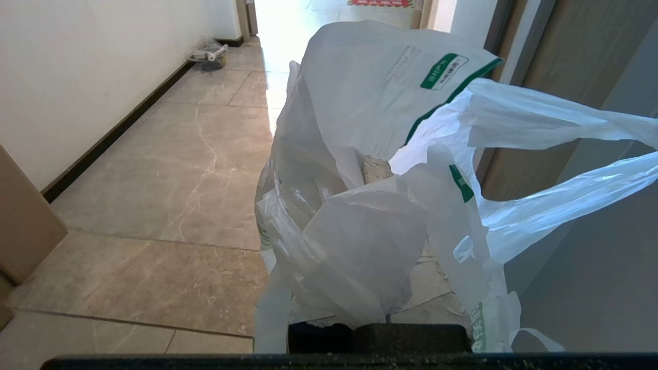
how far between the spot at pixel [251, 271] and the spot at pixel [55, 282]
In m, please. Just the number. 0.53
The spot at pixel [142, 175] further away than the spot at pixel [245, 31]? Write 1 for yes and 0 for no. 0
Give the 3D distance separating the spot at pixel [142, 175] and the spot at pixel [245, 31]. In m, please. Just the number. 1.46
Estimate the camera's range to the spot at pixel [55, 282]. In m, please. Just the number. 0.89
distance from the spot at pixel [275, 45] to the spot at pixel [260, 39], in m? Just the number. 0.16
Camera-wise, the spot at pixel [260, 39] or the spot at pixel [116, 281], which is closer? spot at pixel [116, 281]
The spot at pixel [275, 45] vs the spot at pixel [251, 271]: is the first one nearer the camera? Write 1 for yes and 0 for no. 0
